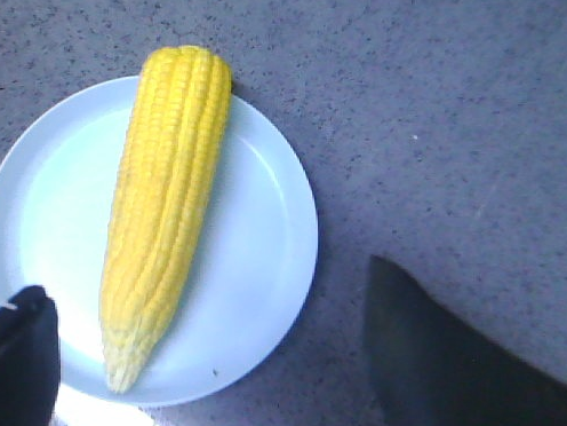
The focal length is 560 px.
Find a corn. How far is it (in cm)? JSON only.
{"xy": [169, 157], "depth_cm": 27.6}
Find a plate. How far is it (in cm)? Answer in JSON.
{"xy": [50, 192], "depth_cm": 32.5}
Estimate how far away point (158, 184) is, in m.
0.274
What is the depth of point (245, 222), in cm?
31.8
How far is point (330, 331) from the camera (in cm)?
30.7
